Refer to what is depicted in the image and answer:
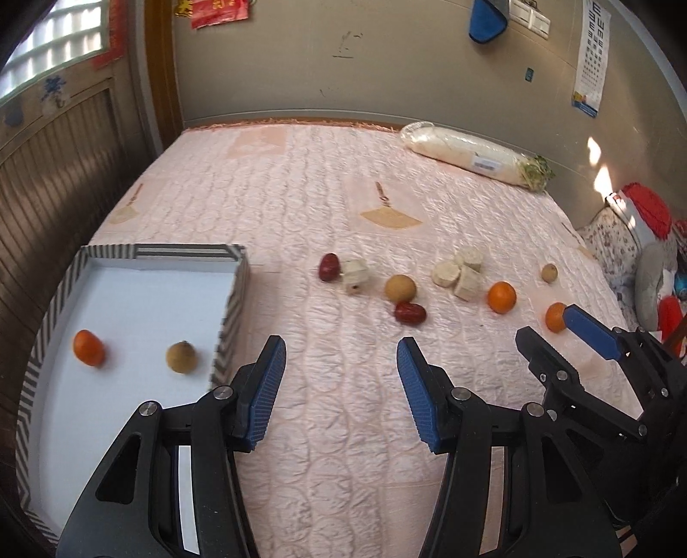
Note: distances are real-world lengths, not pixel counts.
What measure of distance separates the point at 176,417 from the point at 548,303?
360mm

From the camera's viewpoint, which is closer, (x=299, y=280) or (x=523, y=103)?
(x=299, y=280)

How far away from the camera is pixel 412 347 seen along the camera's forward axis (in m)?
0.106

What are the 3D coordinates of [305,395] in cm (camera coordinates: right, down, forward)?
(-2.4, 8.3, 17.6)

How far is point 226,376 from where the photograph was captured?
0.555 ft

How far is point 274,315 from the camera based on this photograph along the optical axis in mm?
214

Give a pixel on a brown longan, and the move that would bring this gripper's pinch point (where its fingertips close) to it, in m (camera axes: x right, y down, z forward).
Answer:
(182, 356), offset (-0.116, 0.021, 0.034)

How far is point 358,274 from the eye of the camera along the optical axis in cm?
22.3

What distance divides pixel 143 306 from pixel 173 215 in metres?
0.139

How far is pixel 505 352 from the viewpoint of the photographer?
0.680 ft

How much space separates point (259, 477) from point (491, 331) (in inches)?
9.16

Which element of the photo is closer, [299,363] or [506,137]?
[299,363]

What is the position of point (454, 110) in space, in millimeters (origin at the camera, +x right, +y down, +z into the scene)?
(329, -489, 597)

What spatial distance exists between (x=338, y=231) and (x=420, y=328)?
5.29 inches

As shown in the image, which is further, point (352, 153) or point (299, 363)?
point (352, 153)

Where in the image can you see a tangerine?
(88, 347)

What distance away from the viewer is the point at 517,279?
0.268 metres

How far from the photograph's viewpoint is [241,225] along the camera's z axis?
11.05 inches

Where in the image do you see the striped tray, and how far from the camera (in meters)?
[233, 295], 0.189 meters

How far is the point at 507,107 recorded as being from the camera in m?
0.558
